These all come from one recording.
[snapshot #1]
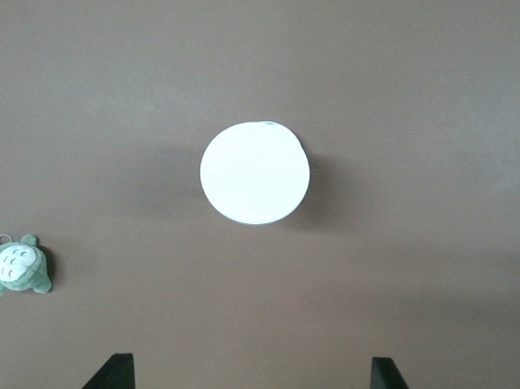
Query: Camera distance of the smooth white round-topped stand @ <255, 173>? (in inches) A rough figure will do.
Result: 17 inches.
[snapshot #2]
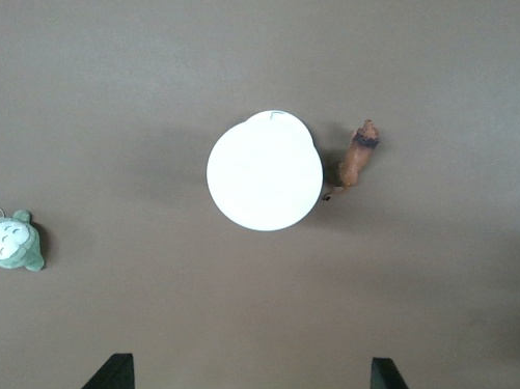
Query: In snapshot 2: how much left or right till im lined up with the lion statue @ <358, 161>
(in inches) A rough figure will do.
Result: 5 inches right.
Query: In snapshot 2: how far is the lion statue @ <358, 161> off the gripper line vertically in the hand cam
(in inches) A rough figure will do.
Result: 5 inches up.
